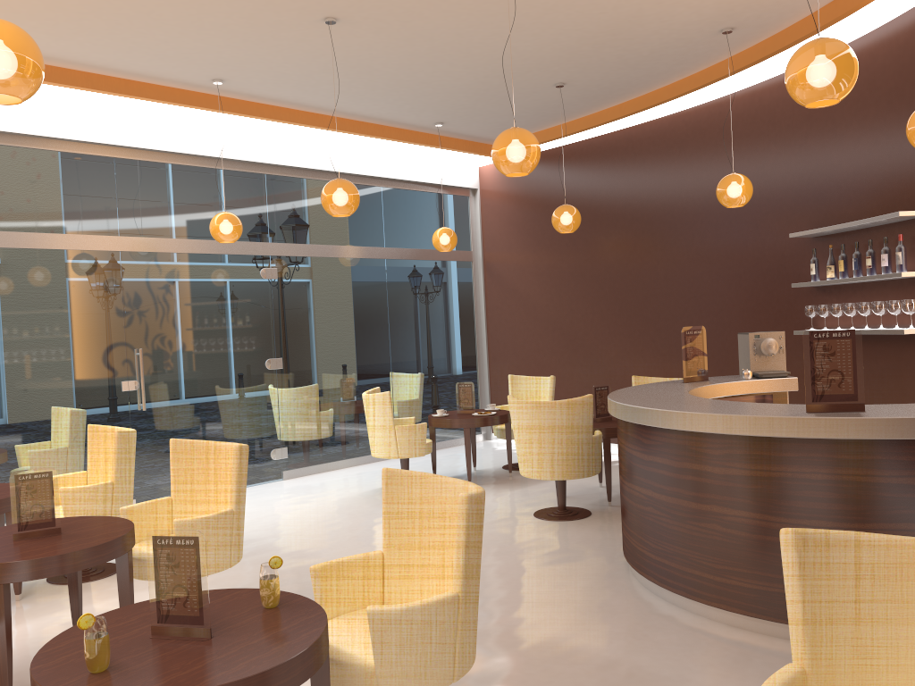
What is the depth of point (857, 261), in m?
6.457
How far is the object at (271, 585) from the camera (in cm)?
270.4
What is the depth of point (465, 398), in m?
8.391
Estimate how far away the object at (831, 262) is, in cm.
679.5
